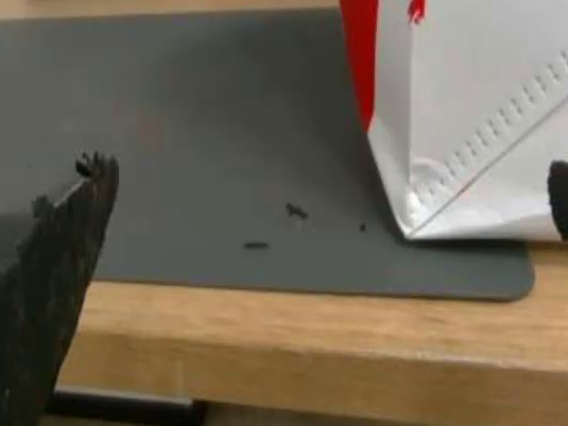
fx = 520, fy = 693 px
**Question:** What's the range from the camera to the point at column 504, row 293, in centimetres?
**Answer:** about 21.6 cm

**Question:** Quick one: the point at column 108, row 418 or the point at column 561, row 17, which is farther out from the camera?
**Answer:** the point at column 108, row 418

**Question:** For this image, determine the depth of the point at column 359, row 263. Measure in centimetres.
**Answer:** about 23.3 cm

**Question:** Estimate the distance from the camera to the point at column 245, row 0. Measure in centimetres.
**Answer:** about 61.6 cm

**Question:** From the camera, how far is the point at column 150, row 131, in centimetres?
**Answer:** about 33.9 cm

